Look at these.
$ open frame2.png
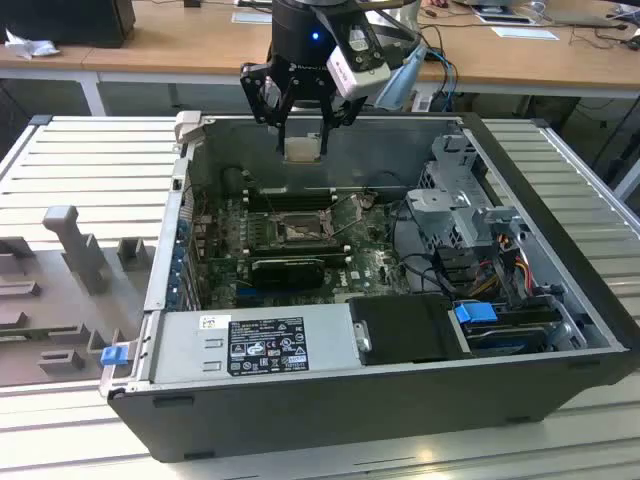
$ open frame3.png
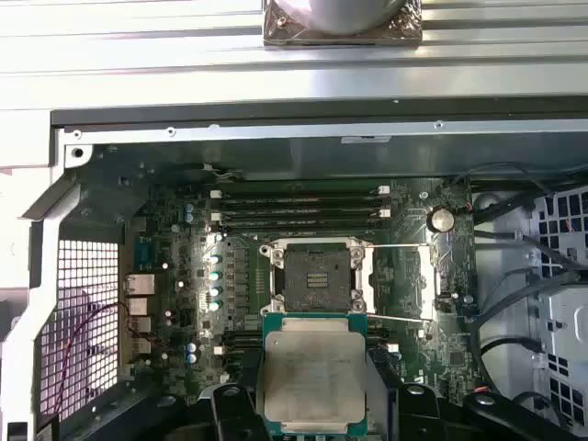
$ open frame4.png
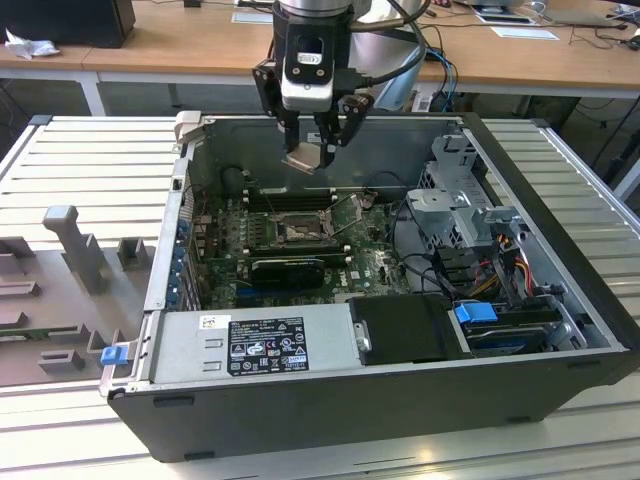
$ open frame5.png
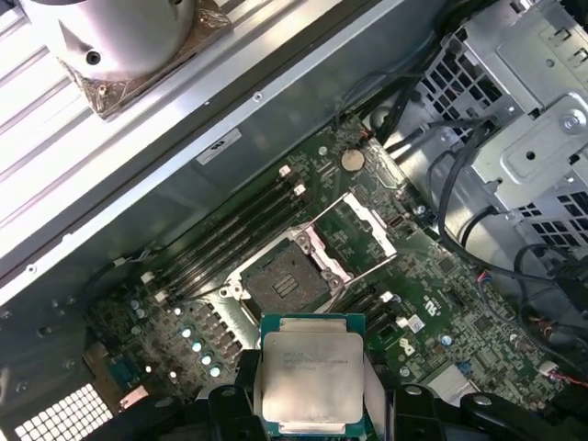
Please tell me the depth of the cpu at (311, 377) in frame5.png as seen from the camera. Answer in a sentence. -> The range from the camera to the cpu at (311, 377) in frame5.png is 15.4 cm.
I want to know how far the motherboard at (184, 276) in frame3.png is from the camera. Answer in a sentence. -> Along the camera's viewing axis, the motherboard at (184, 276) in frame3.png is 33.1 cm out.
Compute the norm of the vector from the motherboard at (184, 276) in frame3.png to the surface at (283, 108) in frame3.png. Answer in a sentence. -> Measured point to point, the motherboard at (184, 276) in frame3.png and the surface at (283, 108) in frame3.png are 20.2 cm apart.
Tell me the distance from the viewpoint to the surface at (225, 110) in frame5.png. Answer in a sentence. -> The depth at the surface at (225, 110) in frame5.png is 17.8 cm.
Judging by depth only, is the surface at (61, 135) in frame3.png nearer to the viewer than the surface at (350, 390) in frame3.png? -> No.
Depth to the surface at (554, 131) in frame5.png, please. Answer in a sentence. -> The picture puts the surface at (554, 131) in frame5.png at a depth of 24.1 cm.
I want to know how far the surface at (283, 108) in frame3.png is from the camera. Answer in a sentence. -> The surface at (283, 108) in frame3.png lies at roughly 18.7 cm from the camera.
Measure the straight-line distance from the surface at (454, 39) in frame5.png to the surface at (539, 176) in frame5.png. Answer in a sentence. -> The direct distance between the surface at (454, 39) in frame5.png and the surface at (539, 176) in frame5.png works out to 11.3 cm.
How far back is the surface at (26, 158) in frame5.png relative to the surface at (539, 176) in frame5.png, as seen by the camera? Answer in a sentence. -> The surface at (26, 158) in frame5.png sits deeper in the scene than the surface at (539, 176) in frame5.png, by 11.3 cm.
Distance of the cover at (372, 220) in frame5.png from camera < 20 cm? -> No.
